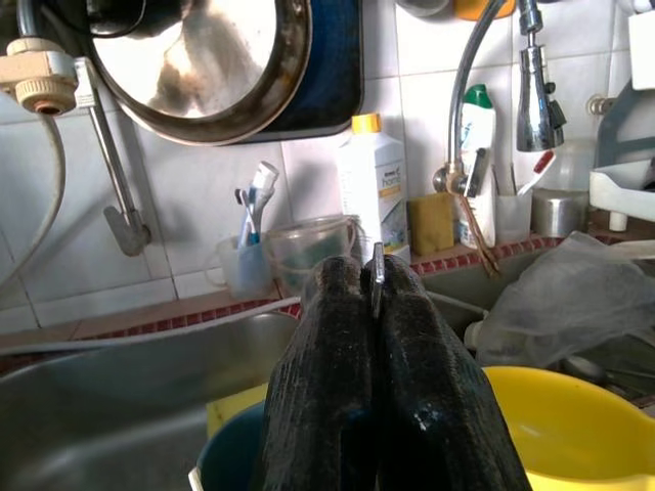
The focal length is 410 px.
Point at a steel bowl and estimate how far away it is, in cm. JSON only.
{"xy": [208, 71], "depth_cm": 47.9}
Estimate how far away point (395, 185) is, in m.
0.572
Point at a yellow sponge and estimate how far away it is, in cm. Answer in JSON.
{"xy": [221, 409], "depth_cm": 55.8}
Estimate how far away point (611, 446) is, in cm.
23.1
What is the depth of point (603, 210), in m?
0.674
